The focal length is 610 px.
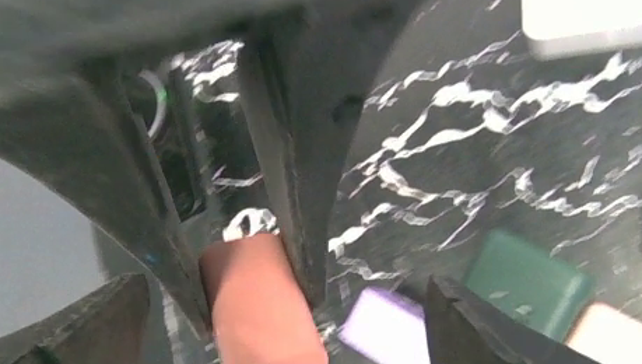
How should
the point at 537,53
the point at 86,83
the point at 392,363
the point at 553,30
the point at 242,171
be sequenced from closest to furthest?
the point at 86,83
the point at 392,363
the point at 553,30
the point at 537,53
the point at 242,171

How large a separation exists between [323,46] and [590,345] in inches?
9.82

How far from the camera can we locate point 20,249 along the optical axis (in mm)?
545

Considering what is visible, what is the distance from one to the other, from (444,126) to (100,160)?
30.9cm

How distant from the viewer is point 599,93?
0.36m

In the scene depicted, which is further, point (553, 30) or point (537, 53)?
point (537, 53)

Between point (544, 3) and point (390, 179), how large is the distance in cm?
13.8

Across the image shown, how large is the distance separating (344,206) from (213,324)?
24.9 centimetres

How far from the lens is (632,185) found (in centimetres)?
33.7

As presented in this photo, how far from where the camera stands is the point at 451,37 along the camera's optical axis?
1.325 ft

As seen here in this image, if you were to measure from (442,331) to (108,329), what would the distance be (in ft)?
0.23

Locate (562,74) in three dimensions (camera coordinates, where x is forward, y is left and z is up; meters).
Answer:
(0.367, -0.144, 0.063)

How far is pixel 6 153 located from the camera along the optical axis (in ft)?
0.31

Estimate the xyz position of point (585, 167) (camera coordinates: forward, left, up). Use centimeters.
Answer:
(35.0, -15.2, 0.8)

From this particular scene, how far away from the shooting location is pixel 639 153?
33.9 cm

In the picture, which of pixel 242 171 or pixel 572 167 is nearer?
pixel 572 167

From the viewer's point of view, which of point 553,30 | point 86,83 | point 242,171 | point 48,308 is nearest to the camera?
point 86,83

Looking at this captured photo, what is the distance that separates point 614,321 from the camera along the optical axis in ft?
0.96

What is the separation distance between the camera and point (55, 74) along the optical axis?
3.29 inches

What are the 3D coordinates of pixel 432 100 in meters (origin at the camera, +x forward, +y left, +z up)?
(0.400, -0.073, 0.053)

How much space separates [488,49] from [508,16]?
24mm

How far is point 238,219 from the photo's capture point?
0.45 metres

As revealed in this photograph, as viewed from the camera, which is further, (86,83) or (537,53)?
(537,53)
